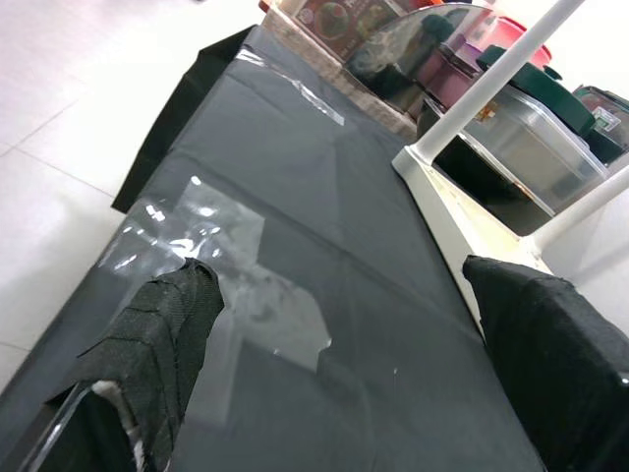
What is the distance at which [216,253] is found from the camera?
0.717ft

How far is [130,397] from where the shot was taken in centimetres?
6.1

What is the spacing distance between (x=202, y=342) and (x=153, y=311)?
21 mm

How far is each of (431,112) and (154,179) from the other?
0.871 m

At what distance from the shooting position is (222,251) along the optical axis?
0.732 ft

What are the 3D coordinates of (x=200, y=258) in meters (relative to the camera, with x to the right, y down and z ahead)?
(-0.061, 0.010, 0.208)

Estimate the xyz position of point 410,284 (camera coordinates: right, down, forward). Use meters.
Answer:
(0.084, 0.043, 0.368)

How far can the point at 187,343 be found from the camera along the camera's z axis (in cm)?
8.2

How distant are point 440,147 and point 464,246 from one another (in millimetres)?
221

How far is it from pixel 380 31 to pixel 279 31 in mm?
267

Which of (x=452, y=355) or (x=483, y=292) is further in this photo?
(x=452, y=355)

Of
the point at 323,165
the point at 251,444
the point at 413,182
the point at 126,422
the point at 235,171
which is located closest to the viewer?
the point at 126,422

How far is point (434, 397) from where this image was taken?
26.5cm

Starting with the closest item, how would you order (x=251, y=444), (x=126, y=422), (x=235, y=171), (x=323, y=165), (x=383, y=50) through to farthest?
(x=126, y=422) → (x=251, y=444) → (x=235, y=171) → (x=323, y=165) → (x=383, y=50)

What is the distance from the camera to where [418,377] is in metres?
0.269

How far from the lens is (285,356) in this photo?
19.9 centimetres

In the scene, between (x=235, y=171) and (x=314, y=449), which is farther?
(x=235, y=171)

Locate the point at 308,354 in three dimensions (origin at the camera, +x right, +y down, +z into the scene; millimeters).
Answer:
(-5, 61, 211)

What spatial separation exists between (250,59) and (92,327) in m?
0.458

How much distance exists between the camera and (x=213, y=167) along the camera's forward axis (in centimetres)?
27.9

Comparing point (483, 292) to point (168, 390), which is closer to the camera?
point (168, 390)

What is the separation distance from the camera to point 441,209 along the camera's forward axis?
0.560 metres

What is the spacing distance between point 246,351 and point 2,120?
1238 millimetres
